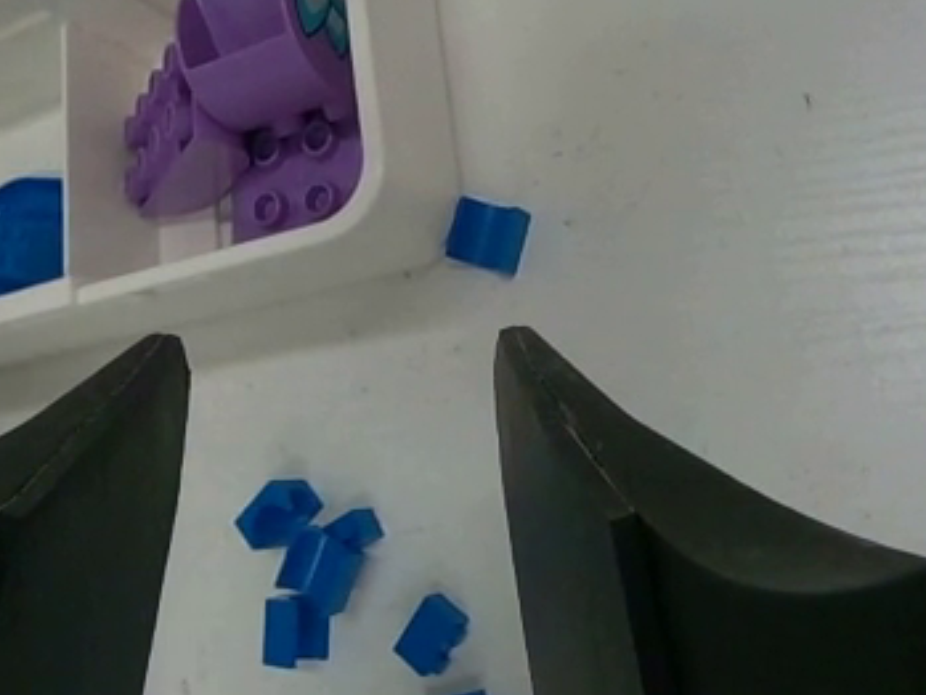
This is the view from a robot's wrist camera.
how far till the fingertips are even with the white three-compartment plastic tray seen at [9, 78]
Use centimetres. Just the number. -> 16.3
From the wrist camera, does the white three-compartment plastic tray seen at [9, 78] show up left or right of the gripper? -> left
